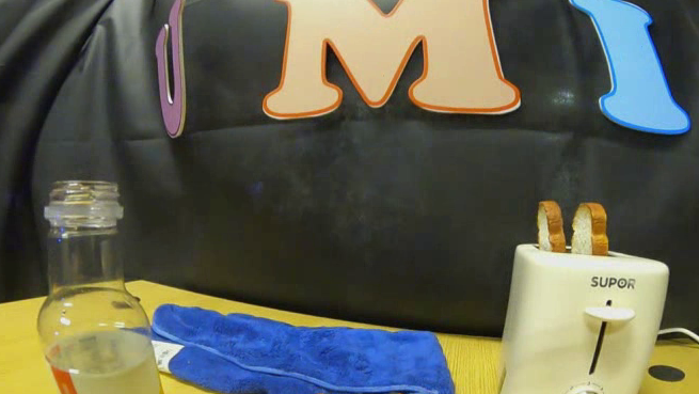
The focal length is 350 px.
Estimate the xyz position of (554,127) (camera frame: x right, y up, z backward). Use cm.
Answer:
(28.1, 12.2, -40.6)

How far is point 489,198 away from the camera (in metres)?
0.439

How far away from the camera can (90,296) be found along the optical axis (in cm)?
11.5

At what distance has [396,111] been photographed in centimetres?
47.9

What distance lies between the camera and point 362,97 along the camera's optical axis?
49.0 centimetres

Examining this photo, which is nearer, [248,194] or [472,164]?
[472,164]

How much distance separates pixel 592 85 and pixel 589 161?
0.135m

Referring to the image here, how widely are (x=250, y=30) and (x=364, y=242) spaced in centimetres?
49.2

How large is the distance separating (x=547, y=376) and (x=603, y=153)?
0.357 meters

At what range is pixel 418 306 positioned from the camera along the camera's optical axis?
0.481m

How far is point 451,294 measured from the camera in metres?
0.461

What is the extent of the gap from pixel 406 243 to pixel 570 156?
28.0 cm

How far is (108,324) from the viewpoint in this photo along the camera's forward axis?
0.375ft

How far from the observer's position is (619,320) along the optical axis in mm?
169

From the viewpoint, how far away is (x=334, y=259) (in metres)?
0.522

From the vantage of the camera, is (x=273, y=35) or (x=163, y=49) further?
(x=163, y=49)

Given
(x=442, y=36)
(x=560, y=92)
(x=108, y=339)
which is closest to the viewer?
(x=108, y=339)

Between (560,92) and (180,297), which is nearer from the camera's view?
(560,92)

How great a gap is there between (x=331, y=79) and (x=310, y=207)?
231mm

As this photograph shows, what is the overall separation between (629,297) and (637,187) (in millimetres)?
289

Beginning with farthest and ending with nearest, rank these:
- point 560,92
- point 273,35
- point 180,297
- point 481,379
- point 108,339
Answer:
point 180,297, point 273,35, point 560,92, point 481,379, point 108,339

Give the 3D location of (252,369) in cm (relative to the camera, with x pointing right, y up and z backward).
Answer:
(-10.1, -19.3, -29.1)

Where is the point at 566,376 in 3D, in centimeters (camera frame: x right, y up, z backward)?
(16.8, -14.8, -18.7)
